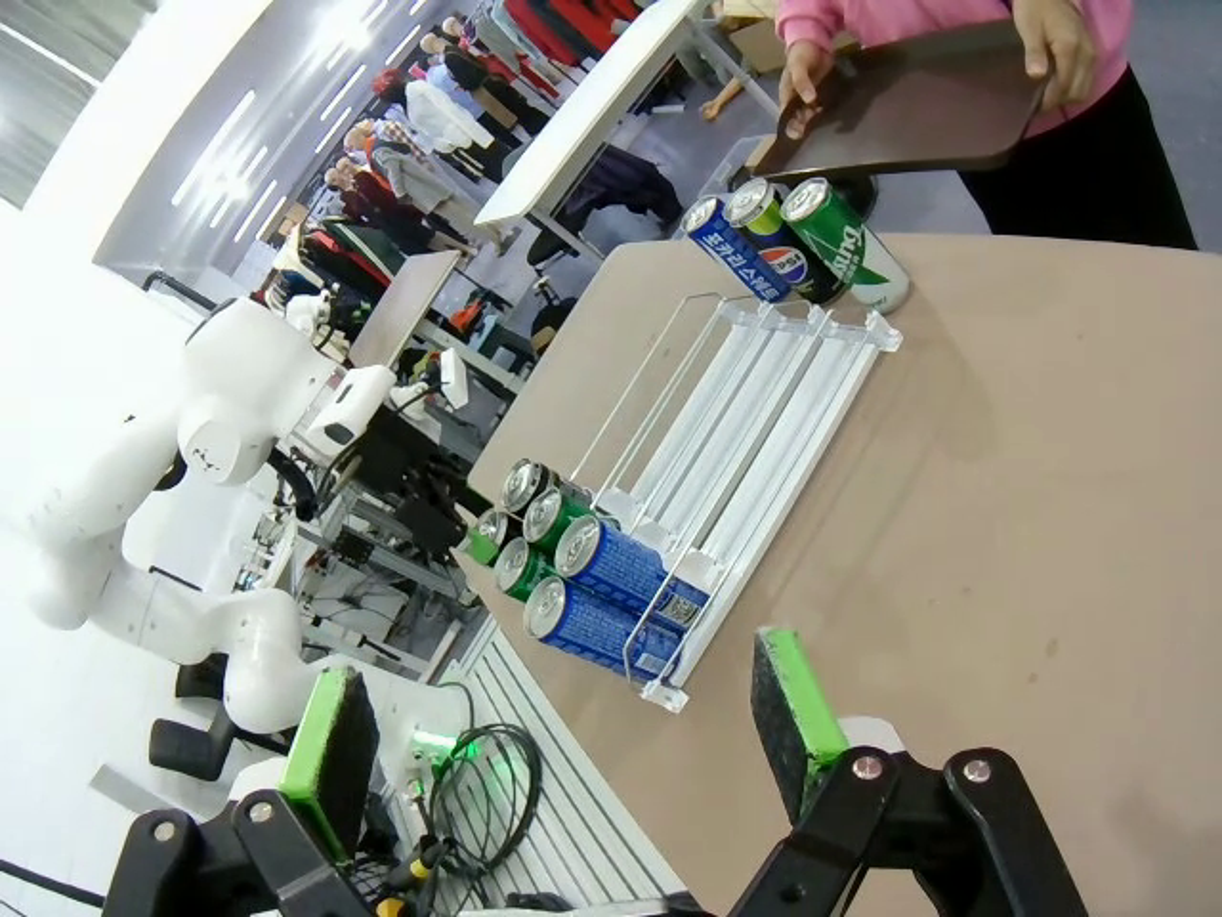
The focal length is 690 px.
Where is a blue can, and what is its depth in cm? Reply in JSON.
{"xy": [737, 260], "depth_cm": 68.9}
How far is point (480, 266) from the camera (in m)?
4.957
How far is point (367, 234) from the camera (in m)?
4.186
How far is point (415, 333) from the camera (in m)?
2.582
